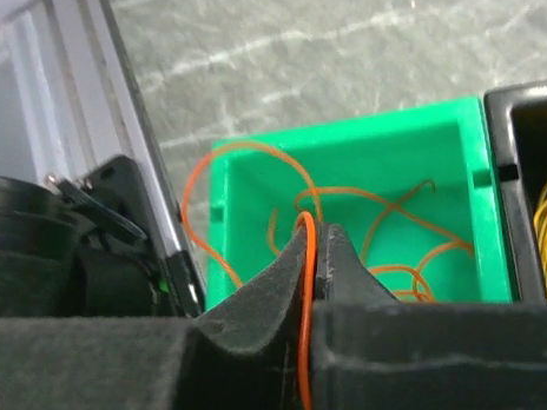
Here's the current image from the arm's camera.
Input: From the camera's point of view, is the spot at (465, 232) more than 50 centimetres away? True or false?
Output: False
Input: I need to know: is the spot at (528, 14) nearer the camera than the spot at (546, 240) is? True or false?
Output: False
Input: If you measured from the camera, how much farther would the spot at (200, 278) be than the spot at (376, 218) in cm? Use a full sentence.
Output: The spot at (200, 278) is more remote from the camera than the spot at (376, 218) by 5.0 centimetres.
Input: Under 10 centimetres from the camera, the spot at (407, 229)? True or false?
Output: False
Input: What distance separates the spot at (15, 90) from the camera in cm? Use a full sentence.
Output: From where the picture was taken, the spot at (15, 90) is about 43.6 centimetres away.
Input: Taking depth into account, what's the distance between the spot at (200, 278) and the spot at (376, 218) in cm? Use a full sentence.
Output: Measured in 3D, the distance from the spot at (200, 278) to the spot at (376, 218) is 11.7 centimetres.
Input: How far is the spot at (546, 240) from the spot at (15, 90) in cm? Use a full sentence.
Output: As the crow flies, the spot at (546, 240) to the spot at (15, 90) is 41.0 centimetres.
